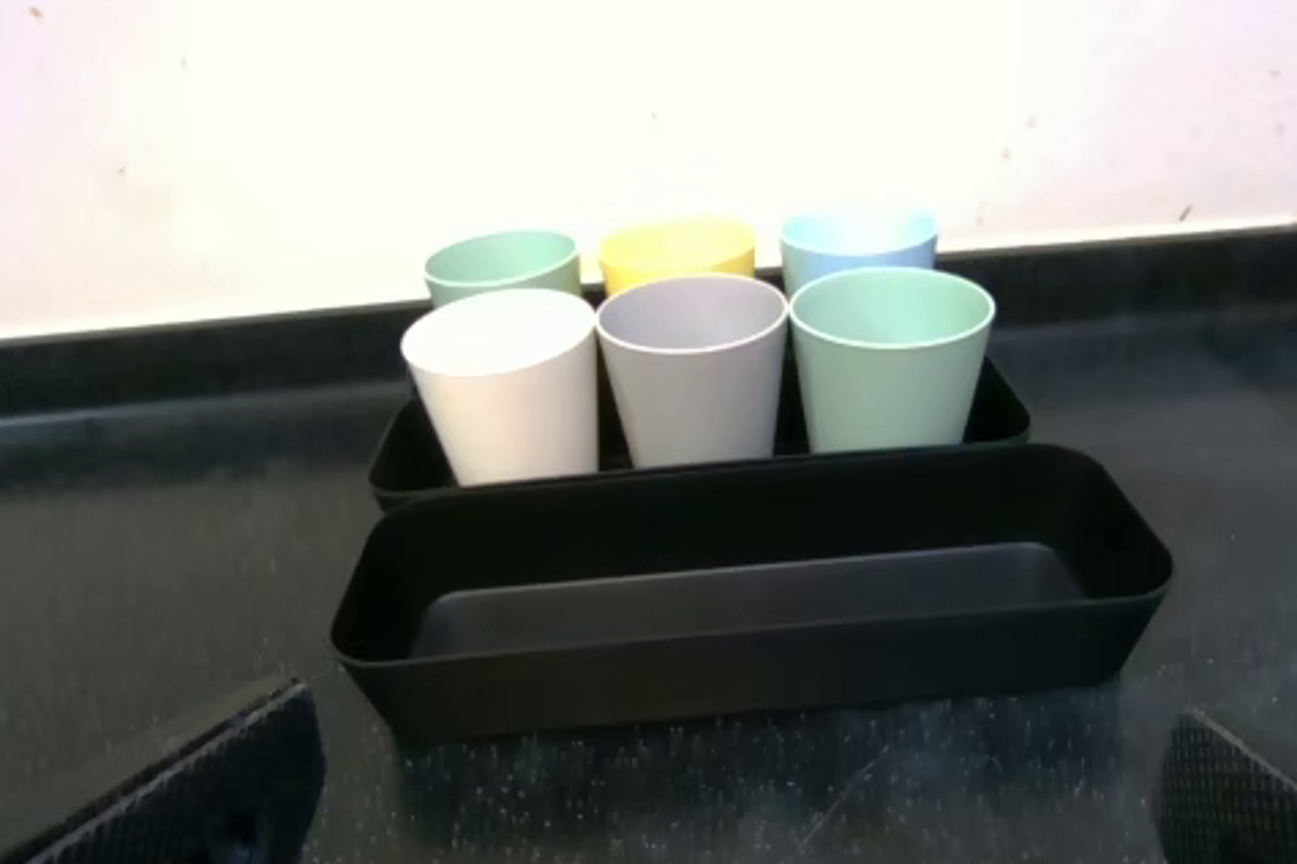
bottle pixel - not in view
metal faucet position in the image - metal faucet not visible
